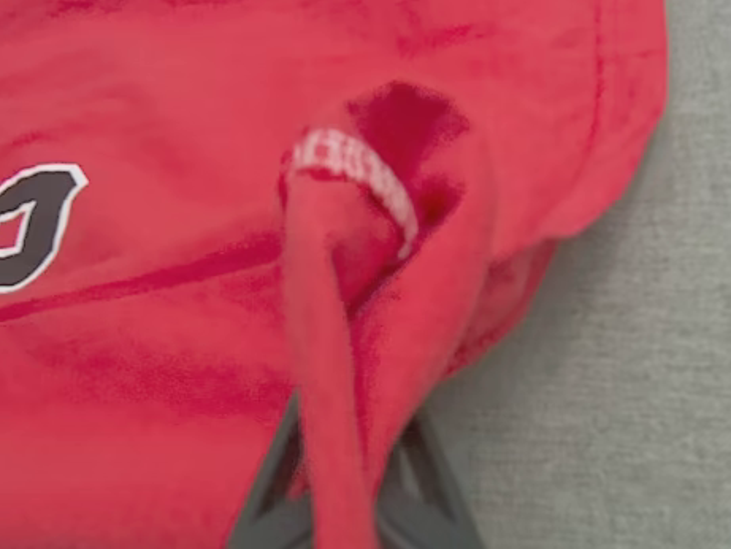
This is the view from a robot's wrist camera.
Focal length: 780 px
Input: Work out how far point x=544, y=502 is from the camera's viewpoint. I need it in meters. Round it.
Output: Roughly 0.13 meters from the viewpoint.
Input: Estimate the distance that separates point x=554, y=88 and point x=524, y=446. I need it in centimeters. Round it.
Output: The distance is about 10 centimeters.
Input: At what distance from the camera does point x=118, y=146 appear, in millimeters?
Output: That's 216 millimeters.
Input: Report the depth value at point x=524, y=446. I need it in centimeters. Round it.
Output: Around 14 centimeters.
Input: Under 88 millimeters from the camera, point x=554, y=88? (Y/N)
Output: N
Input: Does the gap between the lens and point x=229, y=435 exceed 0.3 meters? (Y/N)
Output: N
